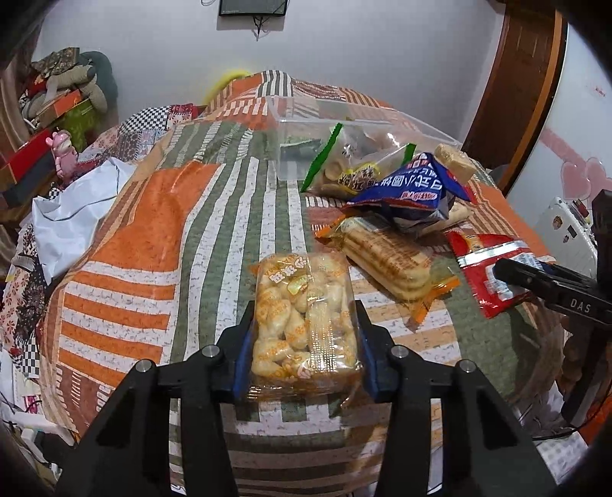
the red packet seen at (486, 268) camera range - 6.4 inches
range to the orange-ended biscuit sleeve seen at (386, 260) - 5.7 inches
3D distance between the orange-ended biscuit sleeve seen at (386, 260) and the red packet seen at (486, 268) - 4.3 inches
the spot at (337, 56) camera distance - 47.1 inches
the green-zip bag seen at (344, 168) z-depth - 8.1 inches
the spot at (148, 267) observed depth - 6.2 inches
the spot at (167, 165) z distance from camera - 10.8 inches
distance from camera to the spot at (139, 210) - 9.2 inches
